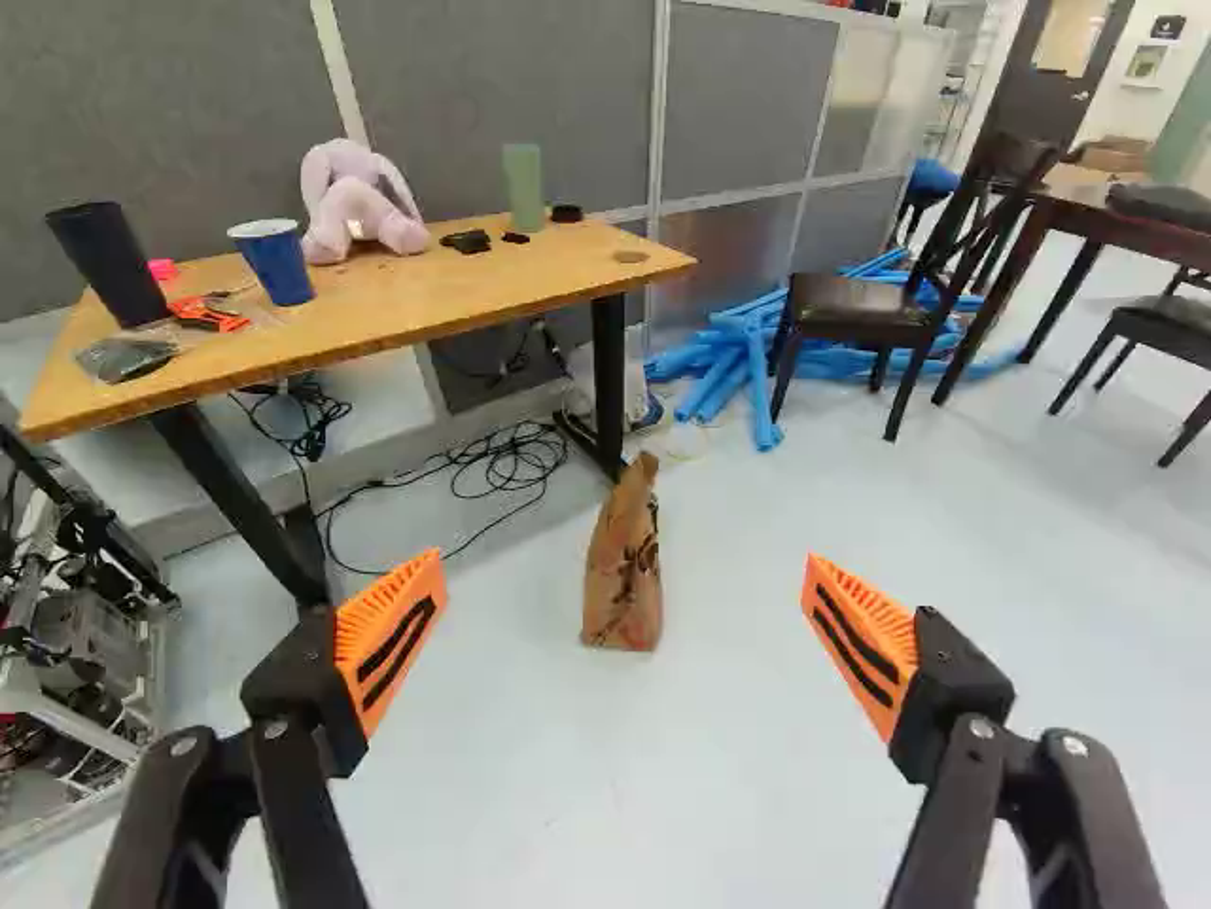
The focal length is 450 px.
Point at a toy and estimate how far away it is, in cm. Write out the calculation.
Location: (358, 203)
Opposite edges: (302, 205), (411, 192)
Span in pixels = sqrt((411 - 302)^2 + (205 - 192)^2) = 110 px
True span ≈ 22.1 cm
Depth = focal length * true span / span in pixels = 450 * 22.1 / 110 = 90.4 cm
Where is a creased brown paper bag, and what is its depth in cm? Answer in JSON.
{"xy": [625, 565], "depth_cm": 89.8}
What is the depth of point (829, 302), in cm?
148.6
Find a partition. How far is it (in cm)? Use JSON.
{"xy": [509, 97], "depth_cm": 111.2}
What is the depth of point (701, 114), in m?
1.434
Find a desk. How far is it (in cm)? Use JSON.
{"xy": [462, 296], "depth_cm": 78.3}
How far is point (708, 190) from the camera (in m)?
1.619
